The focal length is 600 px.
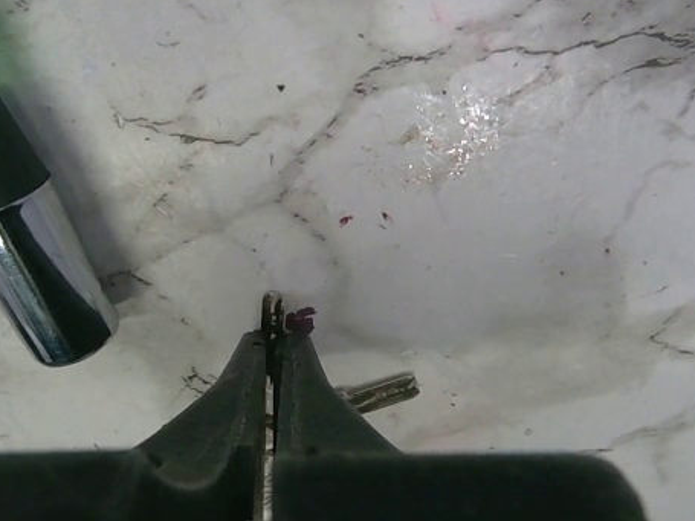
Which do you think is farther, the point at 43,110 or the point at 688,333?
the point at 688,333

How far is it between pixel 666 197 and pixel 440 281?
0.053m

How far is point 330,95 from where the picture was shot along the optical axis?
123mm

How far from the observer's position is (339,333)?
0.152 m

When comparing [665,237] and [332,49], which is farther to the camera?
[665,237]

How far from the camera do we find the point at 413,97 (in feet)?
0.405

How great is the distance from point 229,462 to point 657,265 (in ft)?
0.382

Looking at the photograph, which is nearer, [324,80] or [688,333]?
[324,80]

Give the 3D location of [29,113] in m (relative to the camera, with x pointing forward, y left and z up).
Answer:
(0.121, 0.067, 0.031)

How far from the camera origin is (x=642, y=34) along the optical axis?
0.119m

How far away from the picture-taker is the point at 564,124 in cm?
12.7

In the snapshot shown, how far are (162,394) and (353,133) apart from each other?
0.291 feet

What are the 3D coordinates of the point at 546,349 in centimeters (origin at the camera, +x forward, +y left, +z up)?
(15.7, -5.1, -2.3)

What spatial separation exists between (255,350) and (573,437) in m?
0.100

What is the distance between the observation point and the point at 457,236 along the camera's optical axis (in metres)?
0.139

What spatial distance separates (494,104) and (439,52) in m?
0.016

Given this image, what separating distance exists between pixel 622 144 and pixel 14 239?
12.7cm

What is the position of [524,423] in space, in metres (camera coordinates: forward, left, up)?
(0.170, -0.049, -0.046)

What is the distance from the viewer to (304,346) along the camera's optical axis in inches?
5.21

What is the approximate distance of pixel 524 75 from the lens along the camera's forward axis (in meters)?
0.122

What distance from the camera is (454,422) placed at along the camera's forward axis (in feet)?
0.553
